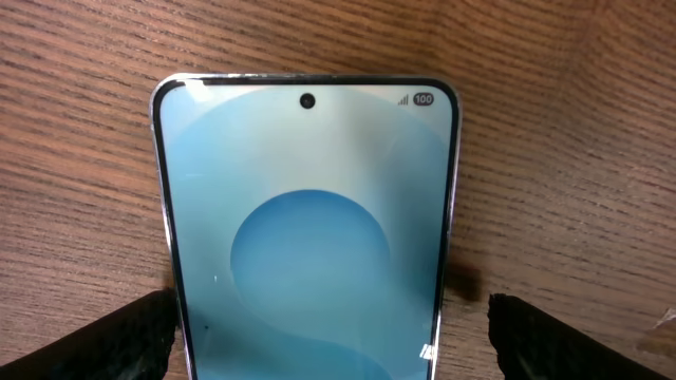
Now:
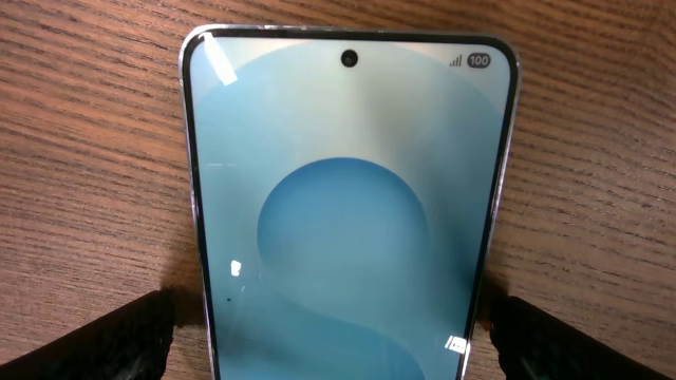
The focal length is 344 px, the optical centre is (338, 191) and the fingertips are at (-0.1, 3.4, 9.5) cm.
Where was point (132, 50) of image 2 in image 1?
[96, 86]
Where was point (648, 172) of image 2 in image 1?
[570, 199]
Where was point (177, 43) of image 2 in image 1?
[141, 82]
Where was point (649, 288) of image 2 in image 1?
[578, 302]
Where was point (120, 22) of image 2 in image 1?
[85, 60]
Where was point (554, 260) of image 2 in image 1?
[495, 278]
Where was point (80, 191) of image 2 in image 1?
[41, 219]
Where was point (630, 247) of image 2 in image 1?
[559, 265]
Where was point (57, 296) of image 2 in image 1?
[14, 323]
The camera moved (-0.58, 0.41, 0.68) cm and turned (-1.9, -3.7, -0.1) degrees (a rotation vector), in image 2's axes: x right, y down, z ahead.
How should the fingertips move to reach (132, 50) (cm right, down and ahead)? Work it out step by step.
In image 1: (96, 86)
Lens distortion: small
Corrected for the turn = (96, 86) rotated by (1.9, 3.7, 0.1) degrees = (126, 78)
Disparity in y = 78 - 50 = 28 px
Pixels from centre = 78 - 191 = -113 px
Depth = (focal length * move down - pixels from centre * move ahead) / disparity = (344 * 0.41 - (-113) * 0.68) / 28 = (141.04 - (-76.84)) / 28 = 217.88 / 28 = 7.8 cm
Right of the camera = (x - centre x) * depth / focal length = (132 - 338) * 7.8 / 344 = -4.7 cm
Down from the camera = (y - centre y) * depth / focal length = (50 - 191) * 7.8 / 344 = -3.2 cm
From the fingertips = (right, down, depth) - fingertips = (-4.7, -3.2, 7.8) - (-0.1, 3.4, 9.5) = (-4.6, -6.6, -1.7) cm
Between the fingers? no
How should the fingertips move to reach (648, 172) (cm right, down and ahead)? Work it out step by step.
In image 1: (570, 199)
Lens distortion: small
Corrected for the turn = (570, 199) rotated by (1.9, 3.7, 0.1) degrees = (604, 188)
Disparity in x = 604 - 648 = -44 px
Pixels from centre = 604 - 338 = 266 px
Depth = (focal length * move right - pixels from centre * move ahead) / disparity = (344 * (-0.58) - 266 * 0.68) / (-44) = (-199.52 - 180.88) / (-44) = -380.4 / (-44) = 8.6 cm
Right of the camera = (x - centre x) * depth / focal length = (648 - 338) * 8.6 / 344 = 7.8 cm
Down from the camera = (y - centre y) * depth / focal length = (172 - 191) * 8.6 / 344 = -0.5 cm
From the fingertips = (right, down, depth) - fingertips = (7.8, -0.5, 8.6) - (-0.1, 3.4, 9.5) = (7.9, -3.9, -0.9) cm
Between the fingers? no
